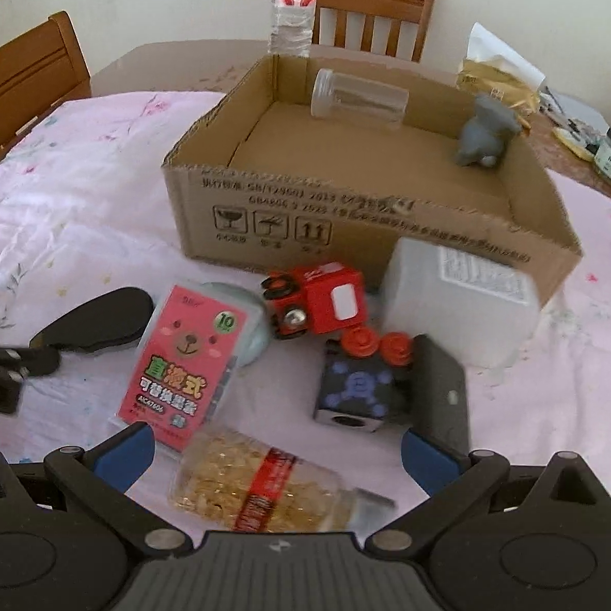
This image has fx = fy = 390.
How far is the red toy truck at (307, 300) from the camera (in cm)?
19.7
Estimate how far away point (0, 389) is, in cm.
13.7
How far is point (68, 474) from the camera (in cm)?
7.3
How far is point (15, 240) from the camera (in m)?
0.263
